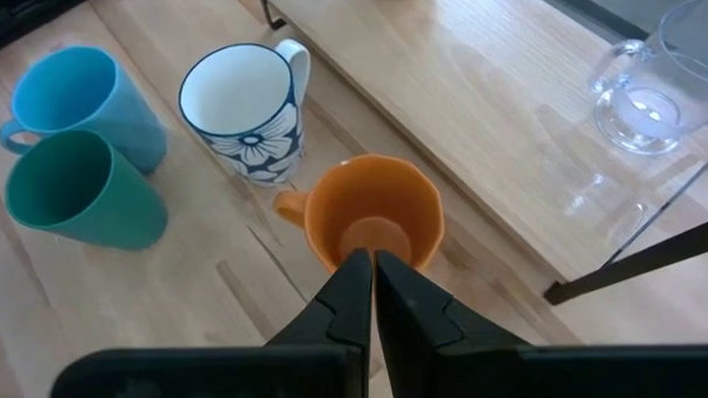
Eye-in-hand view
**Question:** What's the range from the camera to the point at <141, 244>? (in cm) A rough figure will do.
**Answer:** around 33 cm

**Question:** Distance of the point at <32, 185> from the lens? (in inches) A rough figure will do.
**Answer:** around 11 in

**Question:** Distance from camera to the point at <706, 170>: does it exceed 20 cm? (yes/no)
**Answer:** yes

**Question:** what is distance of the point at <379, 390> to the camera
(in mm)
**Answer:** around 290 mm

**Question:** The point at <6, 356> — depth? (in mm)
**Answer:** around 313 mm

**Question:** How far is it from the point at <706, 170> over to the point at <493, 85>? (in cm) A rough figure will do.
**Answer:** around 17 cm

